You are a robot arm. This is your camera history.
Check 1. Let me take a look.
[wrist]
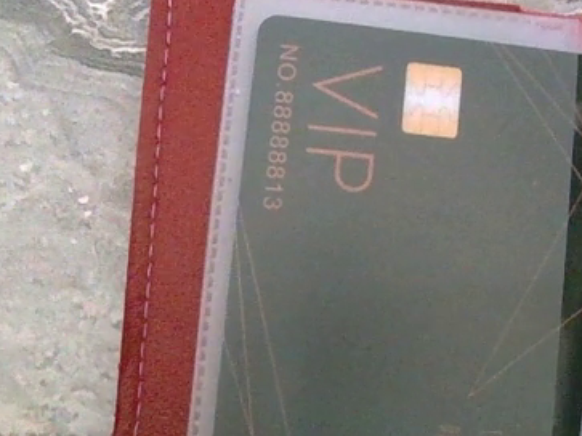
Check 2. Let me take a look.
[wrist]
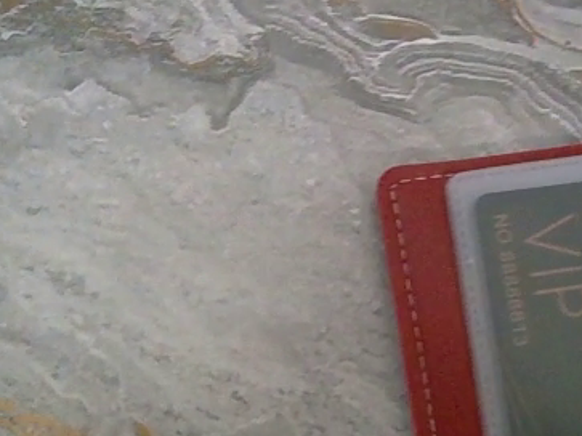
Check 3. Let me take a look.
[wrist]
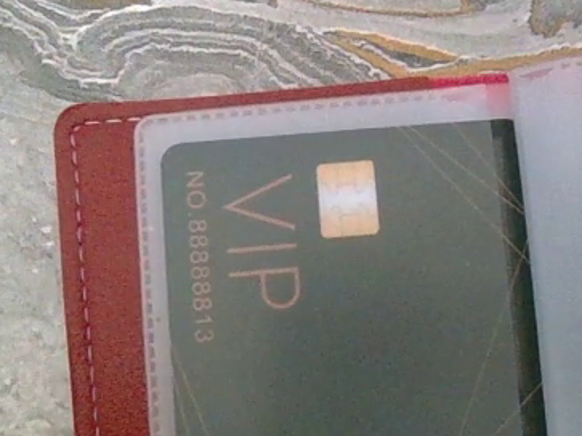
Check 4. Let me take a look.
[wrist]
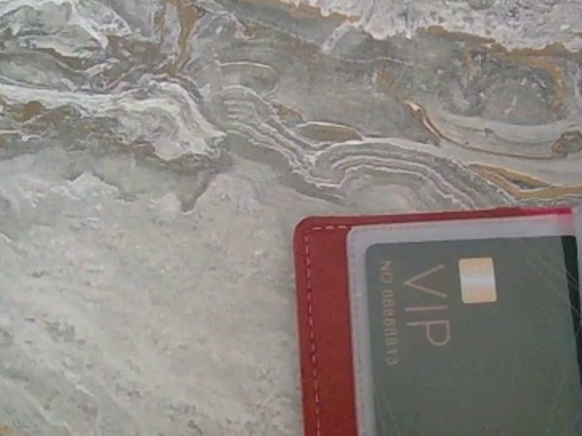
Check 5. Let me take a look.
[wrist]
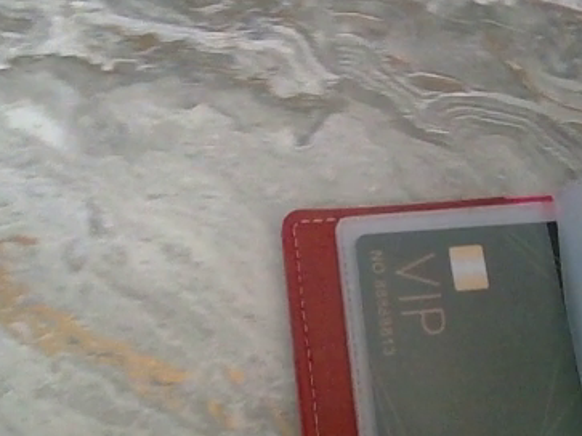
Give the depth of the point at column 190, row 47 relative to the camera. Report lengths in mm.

180 mm.

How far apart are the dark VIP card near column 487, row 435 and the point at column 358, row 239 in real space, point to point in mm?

54 mm.

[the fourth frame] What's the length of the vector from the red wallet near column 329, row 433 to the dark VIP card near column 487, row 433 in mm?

38 mm.

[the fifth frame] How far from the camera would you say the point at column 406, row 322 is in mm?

145 mm.

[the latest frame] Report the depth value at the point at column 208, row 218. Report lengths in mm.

162 mm.

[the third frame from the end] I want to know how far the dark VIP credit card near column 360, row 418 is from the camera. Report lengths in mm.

93 mm.

